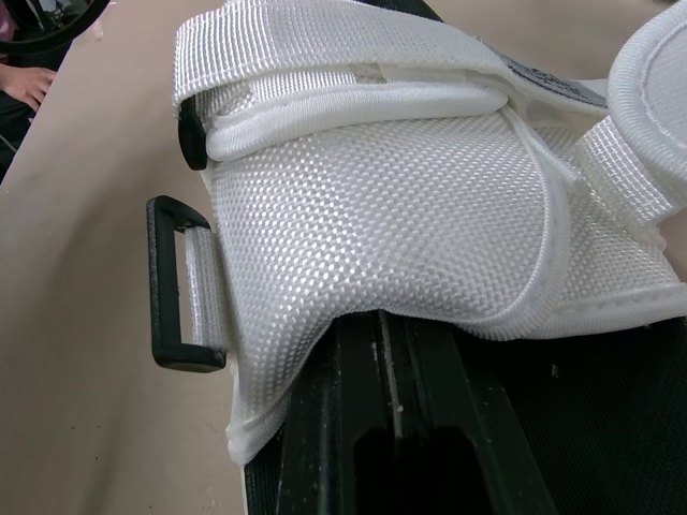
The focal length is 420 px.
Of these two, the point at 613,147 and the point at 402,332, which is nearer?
the point at 402,332

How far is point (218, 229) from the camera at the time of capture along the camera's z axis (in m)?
0.089

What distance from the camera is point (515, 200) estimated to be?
76mm

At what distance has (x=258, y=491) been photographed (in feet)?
0.252

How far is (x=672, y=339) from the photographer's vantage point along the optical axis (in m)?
0.085

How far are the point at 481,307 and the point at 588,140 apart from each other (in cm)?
5.2

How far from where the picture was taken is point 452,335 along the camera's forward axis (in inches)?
2.50

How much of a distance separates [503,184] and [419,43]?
0.033 metres

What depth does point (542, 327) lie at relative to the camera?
74 mm

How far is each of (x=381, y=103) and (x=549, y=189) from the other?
1.41 inches

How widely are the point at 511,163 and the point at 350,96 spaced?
3.4cm

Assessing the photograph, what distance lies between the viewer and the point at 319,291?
63 millimetres

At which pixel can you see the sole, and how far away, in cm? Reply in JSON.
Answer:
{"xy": [428, 407], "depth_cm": 5.6}

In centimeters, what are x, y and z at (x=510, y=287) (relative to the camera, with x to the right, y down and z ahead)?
(2.7, 0.5, 6.7)

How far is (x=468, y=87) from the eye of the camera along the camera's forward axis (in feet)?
0.288

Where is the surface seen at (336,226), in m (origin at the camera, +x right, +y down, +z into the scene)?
(-0.001, -0.005, 0.067)
